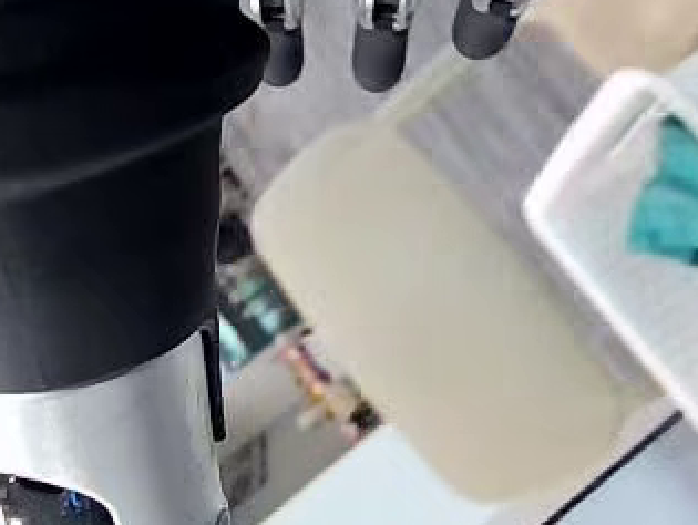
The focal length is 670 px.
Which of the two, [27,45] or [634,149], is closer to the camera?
[27,45]

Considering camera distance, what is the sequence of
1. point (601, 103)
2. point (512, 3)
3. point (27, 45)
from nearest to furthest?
point (27, 45) < point (512, 3) < point (601, 103)

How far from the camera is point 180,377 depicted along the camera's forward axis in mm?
67

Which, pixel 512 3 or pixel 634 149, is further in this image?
pixel 634 149

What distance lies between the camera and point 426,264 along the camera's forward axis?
24.82 inches

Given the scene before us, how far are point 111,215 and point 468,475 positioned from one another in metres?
0.633

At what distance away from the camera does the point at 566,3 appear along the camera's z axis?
1.863 ft

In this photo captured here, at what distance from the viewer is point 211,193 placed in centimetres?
6.5

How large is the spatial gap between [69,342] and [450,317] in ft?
1.926

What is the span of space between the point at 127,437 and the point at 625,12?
547mm

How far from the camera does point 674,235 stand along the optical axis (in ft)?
1.479

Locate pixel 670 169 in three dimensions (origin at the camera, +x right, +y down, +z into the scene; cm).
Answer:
(19.4, -5.7, 43.3)

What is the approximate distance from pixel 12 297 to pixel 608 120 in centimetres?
40.8

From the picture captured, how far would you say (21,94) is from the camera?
0.047 metres

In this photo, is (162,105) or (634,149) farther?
(634,149)

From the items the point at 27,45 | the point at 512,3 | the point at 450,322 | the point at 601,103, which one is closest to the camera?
the point at 27,45

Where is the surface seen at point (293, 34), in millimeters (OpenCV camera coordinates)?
(-13, -56, 161)

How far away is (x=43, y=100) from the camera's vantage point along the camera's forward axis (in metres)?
0.047

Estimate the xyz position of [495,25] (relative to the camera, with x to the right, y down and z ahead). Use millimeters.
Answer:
(32, -52, 150)

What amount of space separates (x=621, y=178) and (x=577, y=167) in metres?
0.073

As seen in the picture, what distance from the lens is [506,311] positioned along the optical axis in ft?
2.056

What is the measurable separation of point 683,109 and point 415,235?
30.4 centimetres

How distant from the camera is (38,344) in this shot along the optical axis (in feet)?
0.190
